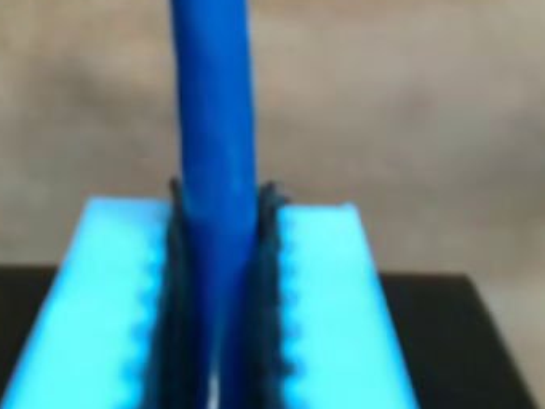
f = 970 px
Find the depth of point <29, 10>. Somewhere near 29.1 cm.
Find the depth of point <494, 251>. Somewhere near 38.4 cm.
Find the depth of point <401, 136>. Somewhere near 34.1 cm.
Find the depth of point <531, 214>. Somewhere near 37.4 cm.
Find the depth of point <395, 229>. Somewhere near 37.1 cm.
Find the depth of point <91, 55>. Somewhere near 30.4 cm.
